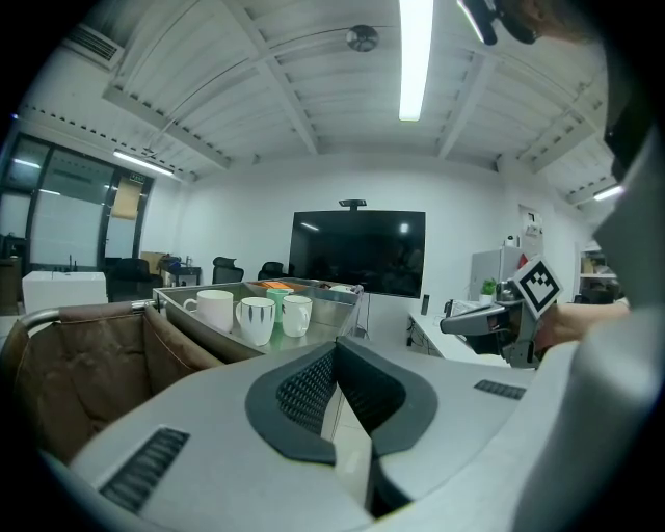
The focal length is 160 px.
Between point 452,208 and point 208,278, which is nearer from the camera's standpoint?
point 452,208

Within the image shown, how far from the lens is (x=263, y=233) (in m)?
2.094

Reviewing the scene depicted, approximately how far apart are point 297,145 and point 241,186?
1139mm

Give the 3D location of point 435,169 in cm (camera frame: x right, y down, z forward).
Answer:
(129.9, -119.0, 161.3)

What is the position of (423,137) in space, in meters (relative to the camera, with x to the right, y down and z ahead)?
(1.149, -1.614, 1.524)

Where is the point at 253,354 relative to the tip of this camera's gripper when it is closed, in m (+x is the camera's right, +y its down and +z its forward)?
(-0.108, 0.061, 0.056)

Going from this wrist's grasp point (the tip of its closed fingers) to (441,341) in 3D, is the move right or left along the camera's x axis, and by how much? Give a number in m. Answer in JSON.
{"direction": "right", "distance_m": 0.725}

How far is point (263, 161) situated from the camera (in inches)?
86.54

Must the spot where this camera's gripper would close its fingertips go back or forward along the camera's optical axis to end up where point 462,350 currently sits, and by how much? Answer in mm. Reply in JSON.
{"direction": "forward", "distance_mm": 619}

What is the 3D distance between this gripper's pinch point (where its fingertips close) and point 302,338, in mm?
313

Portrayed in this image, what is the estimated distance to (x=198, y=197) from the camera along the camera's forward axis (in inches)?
99.47

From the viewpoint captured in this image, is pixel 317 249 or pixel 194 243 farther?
pixel 194 243

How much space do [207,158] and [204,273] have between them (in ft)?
6.592

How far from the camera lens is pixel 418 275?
1144 millimetres

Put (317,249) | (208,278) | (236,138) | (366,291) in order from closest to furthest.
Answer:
(366,291) → (317,249) → (236,138) → (208,278)

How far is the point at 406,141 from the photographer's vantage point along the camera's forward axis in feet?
5.472

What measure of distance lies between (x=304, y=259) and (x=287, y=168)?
1.553 meters

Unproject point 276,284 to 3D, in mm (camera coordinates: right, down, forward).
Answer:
(-251, 93, 664)

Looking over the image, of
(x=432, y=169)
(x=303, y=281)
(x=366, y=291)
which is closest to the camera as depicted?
(x=303, y=281)

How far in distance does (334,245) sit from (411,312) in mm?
1133

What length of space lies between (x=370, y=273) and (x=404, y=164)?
1.540 m

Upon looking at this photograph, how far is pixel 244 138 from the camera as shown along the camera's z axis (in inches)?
70.80

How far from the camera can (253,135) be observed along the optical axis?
1.752m

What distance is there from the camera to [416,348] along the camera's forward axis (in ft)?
5.057

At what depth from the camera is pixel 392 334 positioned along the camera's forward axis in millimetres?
1626

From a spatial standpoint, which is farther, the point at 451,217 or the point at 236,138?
the point at 236,138

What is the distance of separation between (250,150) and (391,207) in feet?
7.899
